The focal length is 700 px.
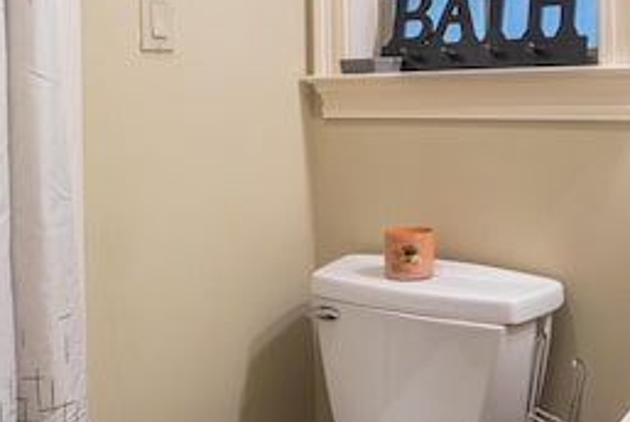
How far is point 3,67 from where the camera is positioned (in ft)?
3.51

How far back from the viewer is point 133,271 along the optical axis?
1357 mm

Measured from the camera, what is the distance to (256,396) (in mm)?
1601

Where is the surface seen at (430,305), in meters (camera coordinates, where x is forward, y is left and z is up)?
(1.26, -0.21, -0.16)

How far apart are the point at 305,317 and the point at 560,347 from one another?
0.60m

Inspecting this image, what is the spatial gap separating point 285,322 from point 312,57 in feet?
1.94

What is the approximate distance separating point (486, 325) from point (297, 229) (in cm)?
57

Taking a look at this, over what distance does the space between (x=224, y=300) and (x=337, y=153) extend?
0.39 meters

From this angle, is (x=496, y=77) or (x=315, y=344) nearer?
(x=496, y=77)

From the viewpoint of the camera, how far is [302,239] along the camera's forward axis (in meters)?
1.66

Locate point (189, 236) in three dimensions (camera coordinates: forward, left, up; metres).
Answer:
(1.43, 0.22, -0.04)

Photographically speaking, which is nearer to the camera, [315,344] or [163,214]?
[163,214]

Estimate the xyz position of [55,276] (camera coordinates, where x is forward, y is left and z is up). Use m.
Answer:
(1.14, 0.36, -0.08)

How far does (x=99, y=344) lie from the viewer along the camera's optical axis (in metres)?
1.34

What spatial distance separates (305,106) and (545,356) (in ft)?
2.47

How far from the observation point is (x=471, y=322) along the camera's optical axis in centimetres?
122

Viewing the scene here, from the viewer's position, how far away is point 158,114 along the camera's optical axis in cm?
135

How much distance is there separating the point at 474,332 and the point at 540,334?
0.48ft

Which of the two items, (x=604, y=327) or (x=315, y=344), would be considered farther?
(x=315, y=344)

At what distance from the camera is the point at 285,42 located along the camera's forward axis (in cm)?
155

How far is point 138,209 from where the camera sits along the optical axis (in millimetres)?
1345
